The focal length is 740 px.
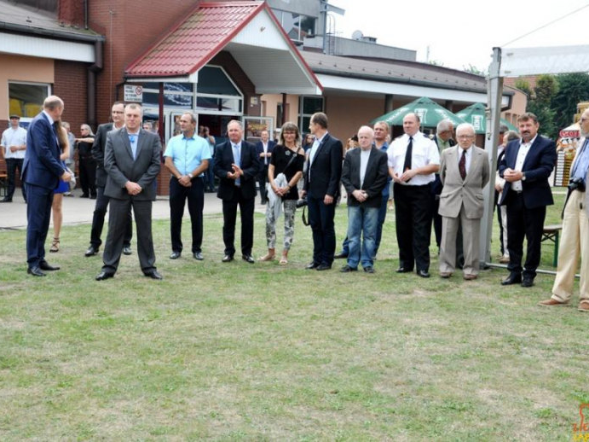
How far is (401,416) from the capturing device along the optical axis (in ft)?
15.0

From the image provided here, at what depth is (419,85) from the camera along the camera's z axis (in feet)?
95.4

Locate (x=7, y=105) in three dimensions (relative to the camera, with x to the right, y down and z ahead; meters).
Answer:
(-7.12, -2.86, 18.37)

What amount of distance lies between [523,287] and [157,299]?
4.26m

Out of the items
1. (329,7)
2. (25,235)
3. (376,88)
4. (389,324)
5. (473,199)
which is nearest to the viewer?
(389,324)

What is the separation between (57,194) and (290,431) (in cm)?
655

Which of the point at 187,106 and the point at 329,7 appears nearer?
the point at 187,106

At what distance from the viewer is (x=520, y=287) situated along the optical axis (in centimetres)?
865

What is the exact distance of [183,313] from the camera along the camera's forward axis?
7.04m

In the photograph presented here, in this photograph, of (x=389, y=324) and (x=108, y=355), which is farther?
(x=389, y=324)

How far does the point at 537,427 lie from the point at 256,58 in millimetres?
18178

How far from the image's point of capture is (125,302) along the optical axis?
740cm

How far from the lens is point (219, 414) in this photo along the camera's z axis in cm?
454

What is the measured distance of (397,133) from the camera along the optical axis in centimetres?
3432

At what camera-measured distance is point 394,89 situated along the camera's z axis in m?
27.8

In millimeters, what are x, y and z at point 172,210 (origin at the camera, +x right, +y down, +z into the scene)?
(-1638, -143, 9935)

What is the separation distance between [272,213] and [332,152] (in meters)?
1.19

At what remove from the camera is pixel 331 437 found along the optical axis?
13.9ft

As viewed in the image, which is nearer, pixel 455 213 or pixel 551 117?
pixel 455 213

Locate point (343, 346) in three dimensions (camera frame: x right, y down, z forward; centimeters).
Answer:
(41, 103, 607)

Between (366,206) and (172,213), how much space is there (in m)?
2.62

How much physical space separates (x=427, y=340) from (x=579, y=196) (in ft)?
8.39

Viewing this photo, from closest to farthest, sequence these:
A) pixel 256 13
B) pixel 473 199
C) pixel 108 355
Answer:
pixel 108 355 < pixel 473 199 < pixel 256 13
